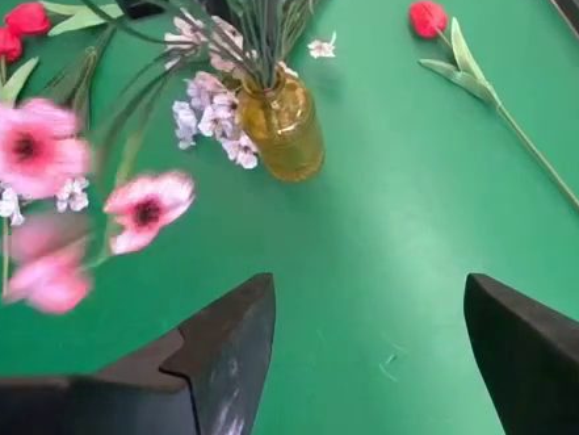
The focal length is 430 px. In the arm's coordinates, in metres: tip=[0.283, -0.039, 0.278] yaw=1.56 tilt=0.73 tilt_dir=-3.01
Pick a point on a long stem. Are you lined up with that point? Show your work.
Long stem: at (552, 171)
Where the gripper would land if it went straight down: (384, 358)
Gap right in the image ≈ 0.164 m
Gap up in the image ≈ 0.169 m
Image right, in the arm's axes = (cos(yaw), sin(yaw)) = (cos(1.56), sin(1.56)) = (0.011, 1.000)
Image up, in the arm's axes = (-sin(yaw), cos(yaw)) = (-1.000, 0.011)
Move = gap right * image right + gap up * image up = 0.164 * (0.011, 1.000) + 0.169 * (-1.000, 0.011) = (-0.167, 0.166) m
New position = tip + move = (0.283, -0.039) + (-0.167, 0.166) = (0.116, 0.127) m
Length of the move = sqrt((-0.167)^2 + 0.166^2) = 0.235 m
Lined up (within 0.02 m)? 0.235 >= 0.02, so no
